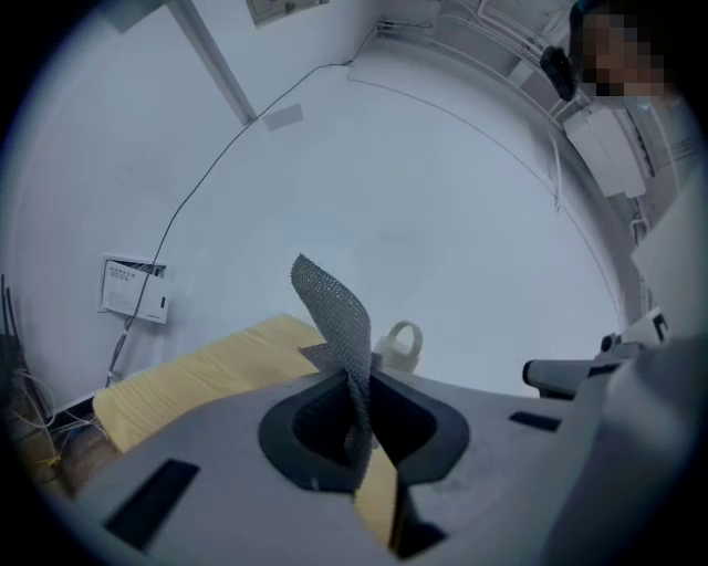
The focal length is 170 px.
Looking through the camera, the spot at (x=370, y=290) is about 630 millimetres away.
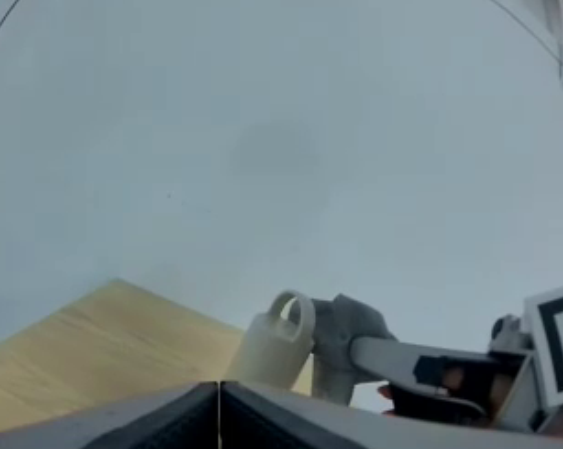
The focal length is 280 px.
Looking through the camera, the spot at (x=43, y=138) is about 540 millimetres away.
